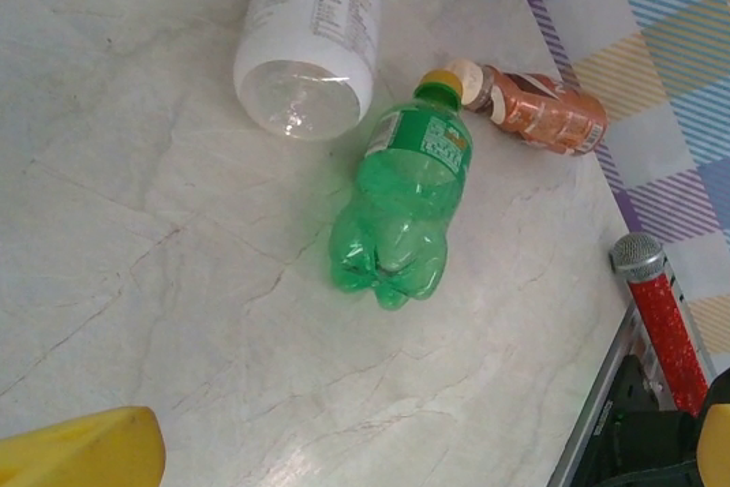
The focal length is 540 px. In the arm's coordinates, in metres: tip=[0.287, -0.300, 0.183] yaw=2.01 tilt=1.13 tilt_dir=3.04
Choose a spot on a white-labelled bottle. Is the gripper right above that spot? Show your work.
White-labelled bottle: at (309, 21)
Where the gripper would land: (103, 460)
Gap right in the image ≈ 0.020 m
Gap up in the image ≈ 0.177 m
Image right, in the arm's axes = (cos(yaw), sin(yaw)) = (cos(2.01), sin(2.01)) = (-0.425, 0.905)
Image up, in the arm's axes = (-sin(yaw), cos(yaw)) = (-0.905, -0.425)
Move = gap right × image right + gap up × image up = 0.020 × (-0.425, 0.905) + 0.177 × (-0.905, -0.425) = (-0.169, -0.057) m
Goal = tip + move = (0.287, -0.300) + (-0.169, -0.057) = (0.118, -0.357) m
Length of the move = √((-0.169)² + (-0.057)²) = 0.178 m
Lined up (within 0.02 m)? 0.178 ≥ 0.02, so no
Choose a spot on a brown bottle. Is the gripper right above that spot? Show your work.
Brown bottle: at (545, 108)
Where the gripper would land: (103, 460)
Gap right in the image ≈ 0.247 m
Gap up in the image ≈ 0.264 m
Image right, in the arm's axes = (cos(yaw), sin(yaw)) = (cos(2.01), sin(2.01)) = (-0.425, 0.905)
Image up, in the arm's axes = (-sin(yaw), cos(yaw)) = (-0.905, -0.425)
Move = gap right × image right + gap up × image up = 0.247 × (-0.425, 0.905) + 0.264 × (-0.905, -0.425) = (-0.344, 0.111) m
Goal = tip + move = (0.287, -0.300) + (-0.344, 0.111) = (-0.057, -0.189) m
Length of the move = √((-0.344)² + 0.111²) = 0.361 m
Lined up (within 0.02 m)? 0.361 ≥ 0.02, so no
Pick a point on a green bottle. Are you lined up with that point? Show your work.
Green bottle: at (403, 203)
Where the gripper would land: (103, 460)
Gap right in the image ≈ 0.092 m
Gap up in the image ≈ 0.119 m
Image right, in the arm's axes = (cos(yaw), sin(yaw)) = (cos(2.01), sin(2.01)) = (-0.425, 0.905)
Image up, in the arm's axes = (-sin(yaw), cos(yaw)) = (-0.905, -0.425)
Move = gap right × image right + gap up × image up = 0.092 × (-0.425, 0.905) + 0.119 × (-0.905, -0.425) = (-0.147, 0.033) m
Goal = tip + move = (0.287, -0.300) + (-0.147, 0.033) = (0.140, -0.267) m
Length of the move = √((-0.147)² + 0.033²) = 0.151 m
Lined up (within 0.02 m)? 0.151 ≥ 0.02, so no
